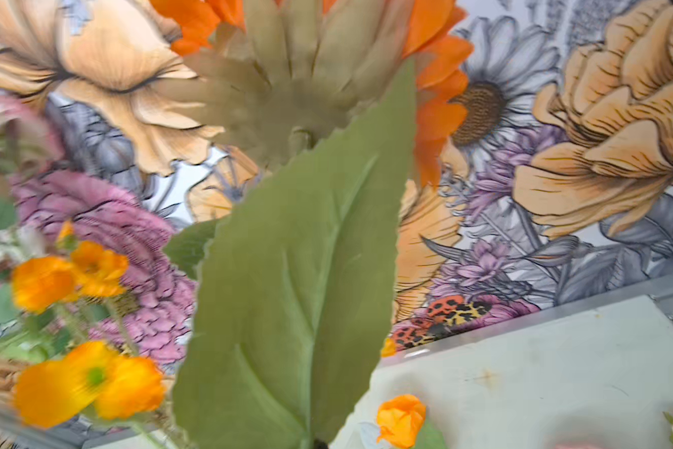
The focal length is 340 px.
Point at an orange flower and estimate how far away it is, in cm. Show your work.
Position in the image: (402, 412)
Endpoints: (378, 412), (421, 426)
Size in pixels = √((421 - 378)² + (426 - 412)²) = 45 px
Real size ≈ 5.4 cm
Depth = focal length × real size / size in pixels = 340 × 5.4 / 45 = 40.8 cm
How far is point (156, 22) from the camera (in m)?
0.277
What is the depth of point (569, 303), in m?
0.469
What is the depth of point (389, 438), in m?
0.432
